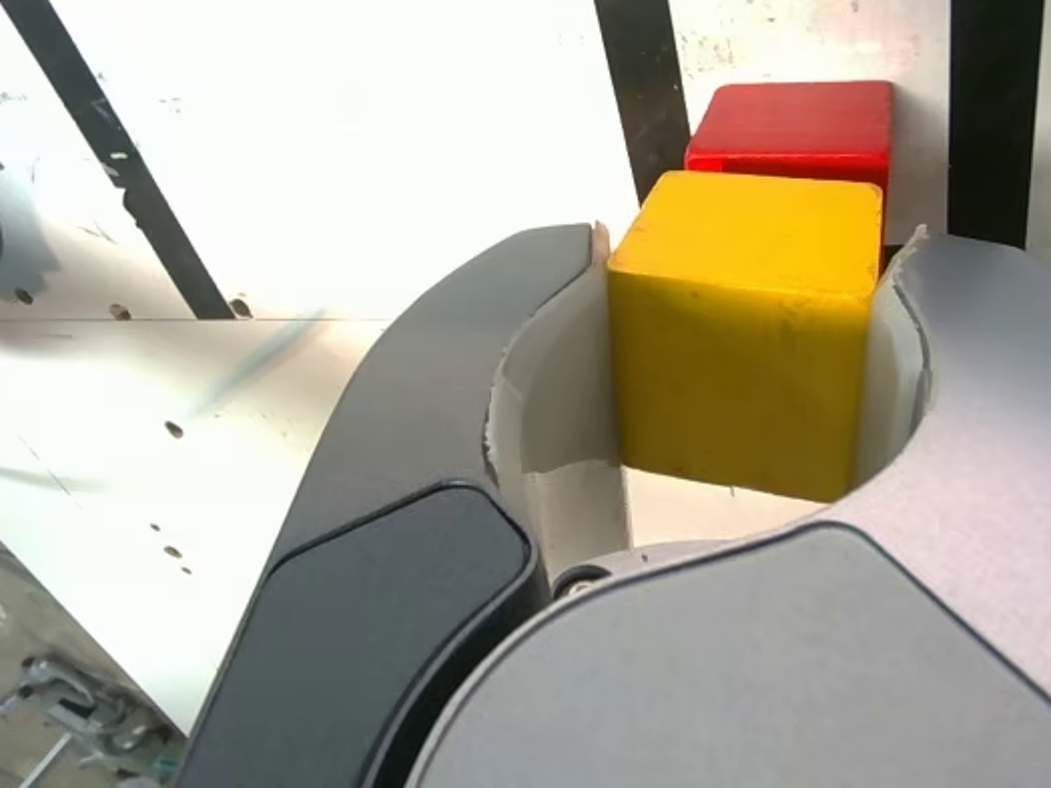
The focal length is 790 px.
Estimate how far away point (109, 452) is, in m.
0.386
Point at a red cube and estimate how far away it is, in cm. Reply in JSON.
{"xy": [807, 131], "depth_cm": 15.8}
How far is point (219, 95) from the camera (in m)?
0.237
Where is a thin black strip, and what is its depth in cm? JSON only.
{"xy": [133, 171], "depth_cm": 26.7}
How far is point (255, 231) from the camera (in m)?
0.267
